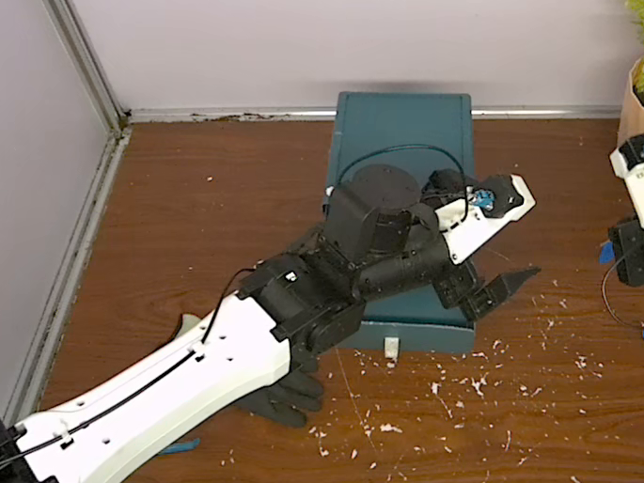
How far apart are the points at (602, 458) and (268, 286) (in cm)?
54.5
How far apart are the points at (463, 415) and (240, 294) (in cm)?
46.8
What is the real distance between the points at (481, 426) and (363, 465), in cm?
15.9
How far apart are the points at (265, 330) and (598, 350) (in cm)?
59.8
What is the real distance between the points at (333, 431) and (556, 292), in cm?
37.6
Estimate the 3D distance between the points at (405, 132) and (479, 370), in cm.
33.9
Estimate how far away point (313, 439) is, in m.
0.870
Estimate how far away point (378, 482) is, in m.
0.838
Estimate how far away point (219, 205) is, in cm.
111.7
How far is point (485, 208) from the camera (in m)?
0.580
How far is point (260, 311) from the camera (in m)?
0.520
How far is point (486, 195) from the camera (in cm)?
56.5
